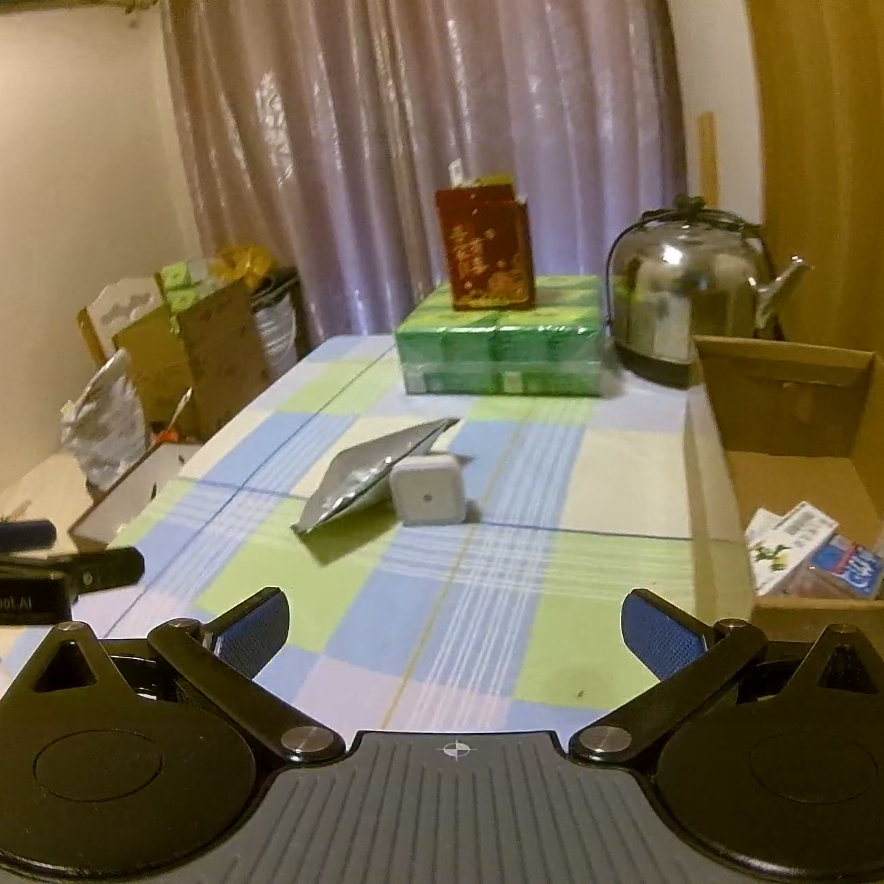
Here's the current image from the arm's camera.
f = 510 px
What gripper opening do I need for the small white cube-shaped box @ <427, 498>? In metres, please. about 0.066 metres
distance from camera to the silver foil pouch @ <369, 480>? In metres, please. about 0.447 metres
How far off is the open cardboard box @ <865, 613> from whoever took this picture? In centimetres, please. about 16.6 centimetres
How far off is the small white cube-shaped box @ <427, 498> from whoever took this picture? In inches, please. about 17.6 inches
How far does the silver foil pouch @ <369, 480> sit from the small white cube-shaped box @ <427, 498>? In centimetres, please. about 5.4 centimetres
